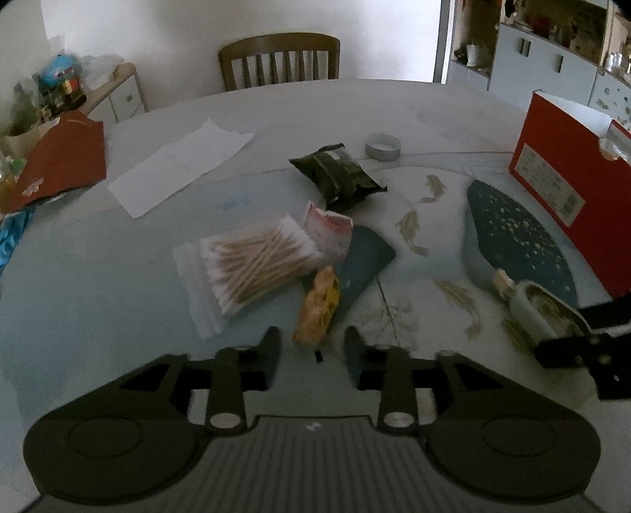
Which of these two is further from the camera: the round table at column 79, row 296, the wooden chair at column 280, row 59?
wooden chair

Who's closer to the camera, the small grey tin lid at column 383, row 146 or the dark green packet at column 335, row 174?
dark green packet

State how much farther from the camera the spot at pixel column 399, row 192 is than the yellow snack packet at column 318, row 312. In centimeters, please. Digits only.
10.2

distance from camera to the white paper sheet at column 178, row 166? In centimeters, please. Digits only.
30.3

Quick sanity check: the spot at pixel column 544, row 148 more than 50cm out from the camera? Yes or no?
No.

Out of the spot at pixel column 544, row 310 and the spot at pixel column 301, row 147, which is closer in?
spot at pixel column 544, row 310

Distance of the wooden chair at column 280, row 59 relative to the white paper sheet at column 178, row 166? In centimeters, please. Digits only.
94.7

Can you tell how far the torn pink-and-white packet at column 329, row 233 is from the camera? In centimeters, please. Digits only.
19.3

